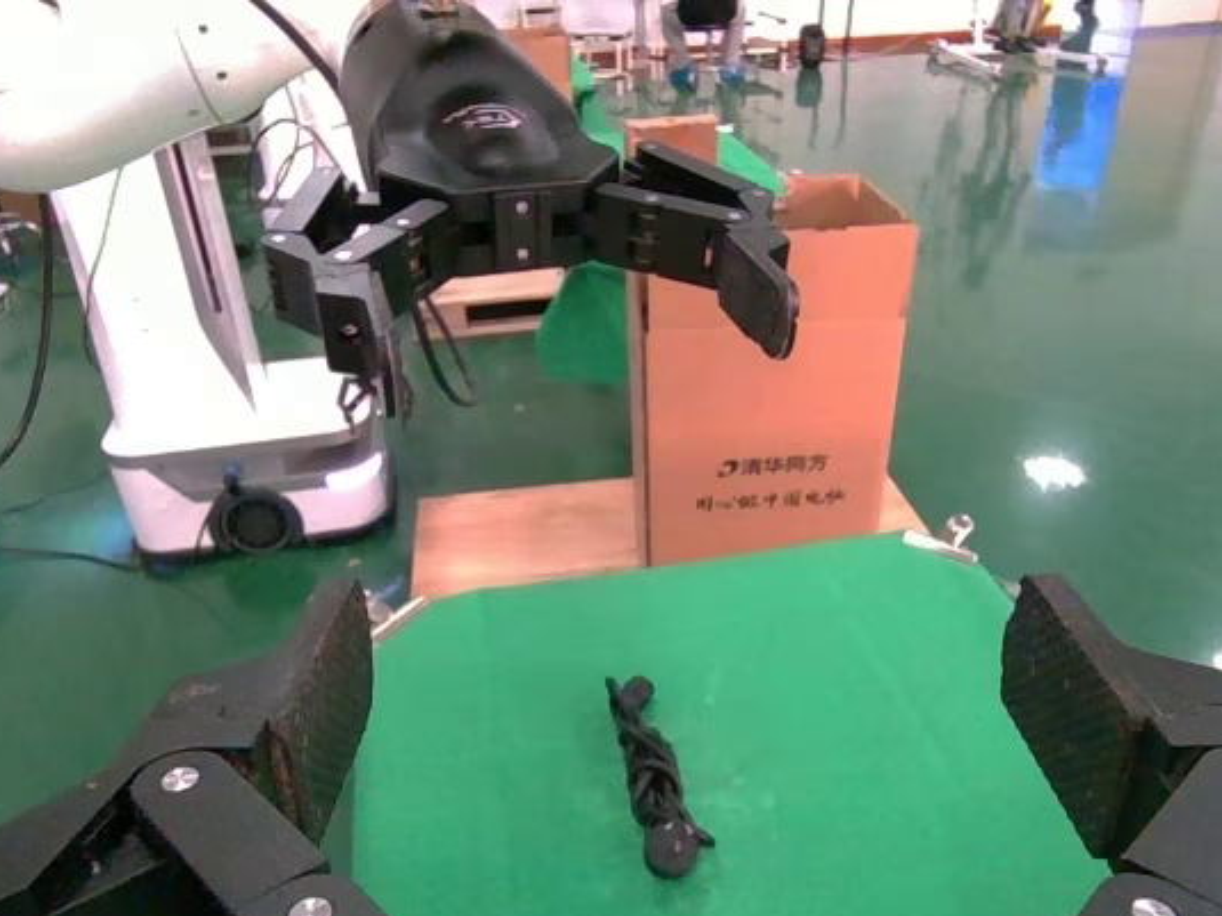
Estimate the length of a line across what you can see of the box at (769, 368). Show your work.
Actual size ≈ 41.2 cm
Edges: (637, 372), (898, 365)
Size in the image = √((898 − 637)² + (372 − 365)²) = 261 px
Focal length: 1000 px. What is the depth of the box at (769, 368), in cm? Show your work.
Distance = focal length × actual size ÷ size in the image = 1000 × 41.2 ÷ 261 = 157.9 cm
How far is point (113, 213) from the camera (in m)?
2.014
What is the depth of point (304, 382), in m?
2.470
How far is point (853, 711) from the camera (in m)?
0.808
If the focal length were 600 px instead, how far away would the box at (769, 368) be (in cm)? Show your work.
Distance = focal length × actual size ÷ size in the image = 600 × 41.2 ÷ 261 = 94.7 cm
